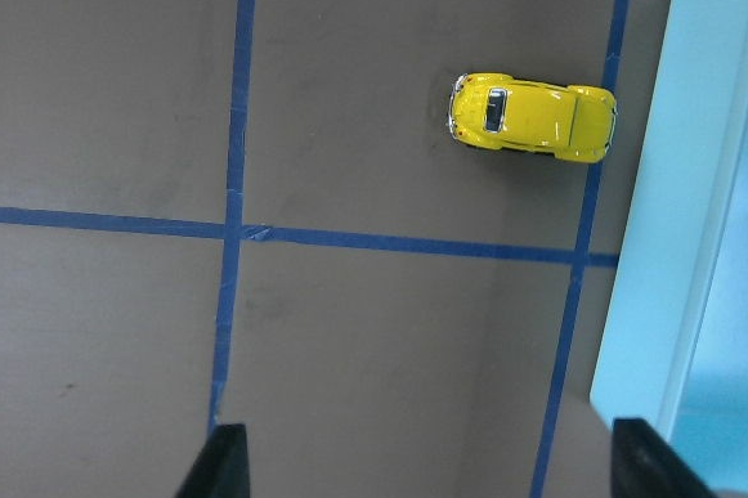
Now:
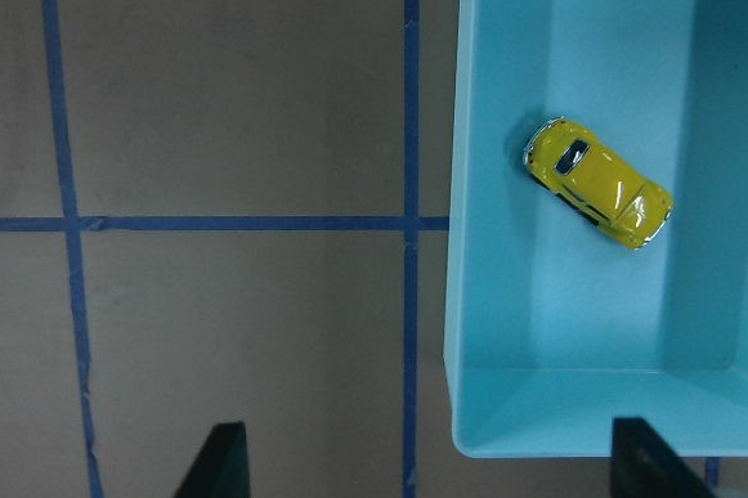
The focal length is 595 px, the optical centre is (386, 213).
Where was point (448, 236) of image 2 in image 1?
[616, 274]
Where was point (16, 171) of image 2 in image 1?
[178, 169]
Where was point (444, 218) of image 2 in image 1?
[613, 255]
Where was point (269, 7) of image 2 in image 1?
[478, 24]
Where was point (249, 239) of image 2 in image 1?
[417, 262]
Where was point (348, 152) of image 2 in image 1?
[531, 181]
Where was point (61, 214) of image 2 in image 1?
[222, 220]
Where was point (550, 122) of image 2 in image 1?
hidden
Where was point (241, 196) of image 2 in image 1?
[417, 216]
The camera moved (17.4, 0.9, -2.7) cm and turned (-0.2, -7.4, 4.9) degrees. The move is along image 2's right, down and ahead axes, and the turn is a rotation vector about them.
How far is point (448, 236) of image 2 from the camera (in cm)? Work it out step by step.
In image 1: (616, 274)
Lens distortion: small
Without the rotation = (616, 274) rotated by (0.2, 7.4, -4.9) degrees = (714, 251)
Parallax in x = 714 - 448 = 266 px
Pixels from centre = 714 - 386 = 328 px
Depth = (focal length * move right - pixels from centre * move ahead) / parallax = (595 * 17.4 - 328 * (-2.7)) / 266 = (10353 - (-885.6)) / 266 = 11238.6 / 266 = 42.3 cm
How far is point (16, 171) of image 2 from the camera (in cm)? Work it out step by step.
In image 1: (178, 169)
Lens distortion: small
Without the rotation = (178, 169) rotated by (0.2, 7.4, -4.9) degrees = (258, 183)
Parallax in x = 258 - 16 = 242 px
Pixels from centre = 258 - 386 = -128 px
Depth = (focal length * move right - pixels from centre * move ahead) / parallax = (595 * 17.4 - (-128) * (-2.7)) / 242 = (10353 - 345.6) / 242 = 10007.4 / 242 = 41.4 cm
